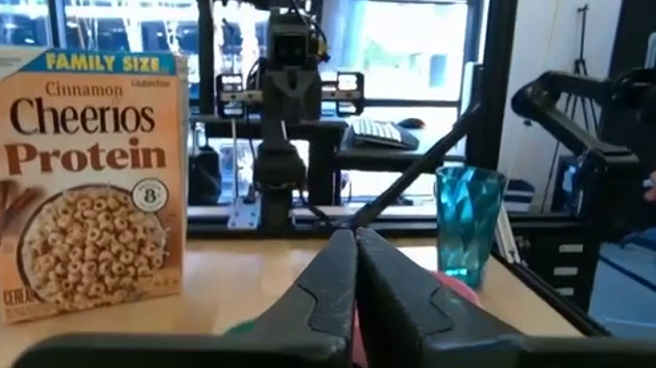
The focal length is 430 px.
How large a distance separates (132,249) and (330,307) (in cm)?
52.6

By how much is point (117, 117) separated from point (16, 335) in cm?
26.5

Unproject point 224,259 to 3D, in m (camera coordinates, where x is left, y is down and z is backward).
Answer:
(0.164, 0.119, -0.675)

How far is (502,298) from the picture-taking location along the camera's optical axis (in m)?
0.597

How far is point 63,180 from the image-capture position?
484 millimetres

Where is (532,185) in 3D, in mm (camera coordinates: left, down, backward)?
(-1701, 9, -3647)

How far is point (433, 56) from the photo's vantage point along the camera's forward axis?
3.726 m

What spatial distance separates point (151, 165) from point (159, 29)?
3408 mm

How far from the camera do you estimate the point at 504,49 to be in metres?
0.725

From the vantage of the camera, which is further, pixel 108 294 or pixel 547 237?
pixel 547 237

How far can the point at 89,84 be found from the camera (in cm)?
46.8

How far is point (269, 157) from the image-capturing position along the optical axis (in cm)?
72.6

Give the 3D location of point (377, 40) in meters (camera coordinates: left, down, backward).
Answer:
(-0.415, -1.230, -3.659)

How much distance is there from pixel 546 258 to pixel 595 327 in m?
0.309

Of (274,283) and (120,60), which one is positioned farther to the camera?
(274,283)

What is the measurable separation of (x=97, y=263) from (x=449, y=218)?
46.1 centimetres

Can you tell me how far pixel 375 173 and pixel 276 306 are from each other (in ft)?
3.964

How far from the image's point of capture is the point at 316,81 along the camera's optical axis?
1.711 feet

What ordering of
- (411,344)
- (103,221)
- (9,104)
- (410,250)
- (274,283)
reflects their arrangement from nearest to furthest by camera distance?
(411,344) < (9,104) < (103,221) < (274,283) < (410,250)

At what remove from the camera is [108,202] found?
0.510 m

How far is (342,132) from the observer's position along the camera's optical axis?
1253mm

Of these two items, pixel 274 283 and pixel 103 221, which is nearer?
pixel 103 221

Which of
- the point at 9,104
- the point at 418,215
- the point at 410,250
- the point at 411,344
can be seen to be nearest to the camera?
the point at 411,344
